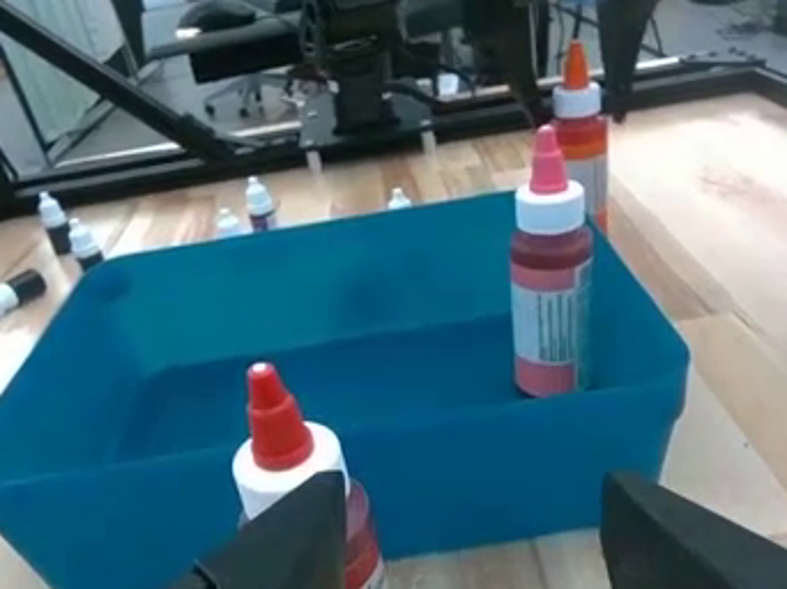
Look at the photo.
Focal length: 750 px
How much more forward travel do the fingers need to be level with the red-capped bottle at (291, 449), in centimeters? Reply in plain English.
Moving straight along its axis, the tool tip reaches the level of the red-capped bottle at (291, 449) after 5.9 centimeters.
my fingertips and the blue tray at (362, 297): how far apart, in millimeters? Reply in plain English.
From the end effector fingertips to the blue tray at (362, 297) it is 309 millimeters.
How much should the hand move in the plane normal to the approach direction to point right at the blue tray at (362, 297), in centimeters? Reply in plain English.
To center the blue tray at (362, 297) on the tool axis, the gripper moves 3.1 centimeters to the left and 5.2 centimeters down.
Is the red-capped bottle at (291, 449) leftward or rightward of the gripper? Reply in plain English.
In this image, the red-capped bottle at (291, 449) sits on the gripper's left.
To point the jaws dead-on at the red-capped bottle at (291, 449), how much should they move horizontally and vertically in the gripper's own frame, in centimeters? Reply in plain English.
The alignment correction needed for the red-capped bottle at (291, 449) in the gripper's own frame is 3.5 centimeters to the left and 2.2 centimeters down.
